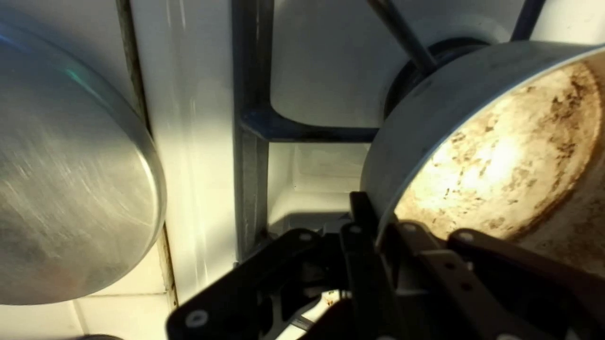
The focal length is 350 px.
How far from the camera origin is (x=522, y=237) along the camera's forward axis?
0.23 meters

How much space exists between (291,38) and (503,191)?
0.15 meters

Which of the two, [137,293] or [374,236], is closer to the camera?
[374,236]

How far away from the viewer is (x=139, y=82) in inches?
6.79

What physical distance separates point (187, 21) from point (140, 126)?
0.05 m

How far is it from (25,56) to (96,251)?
0.10 m

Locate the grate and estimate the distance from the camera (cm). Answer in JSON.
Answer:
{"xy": [326, 133], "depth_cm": 17.6}

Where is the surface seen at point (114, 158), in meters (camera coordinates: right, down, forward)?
(-0.088, -0.006, 0.159)

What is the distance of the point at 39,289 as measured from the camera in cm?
19.3

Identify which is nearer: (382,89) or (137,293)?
(382,89)

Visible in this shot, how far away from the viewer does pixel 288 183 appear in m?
0.24

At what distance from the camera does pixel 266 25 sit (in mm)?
170

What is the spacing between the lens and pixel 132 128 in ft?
0.52

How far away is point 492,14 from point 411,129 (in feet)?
0.38

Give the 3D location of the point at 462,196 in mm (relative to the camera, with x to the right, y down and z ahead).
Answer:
(92, 14, 202)

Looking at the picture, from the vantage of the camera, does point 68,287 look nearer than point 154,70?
No

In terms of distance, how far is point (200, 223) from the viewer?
22.2 centimetres

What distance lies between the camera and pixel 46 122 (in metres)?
0.15
